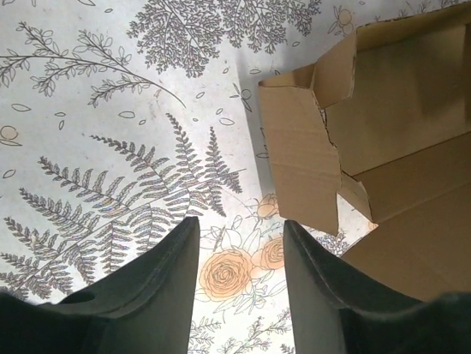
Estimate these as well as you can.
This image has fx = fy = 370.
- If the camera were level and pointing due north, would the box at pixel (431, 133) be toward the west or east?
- East
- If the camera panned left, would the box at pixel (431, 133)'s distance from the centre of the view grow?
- Yes
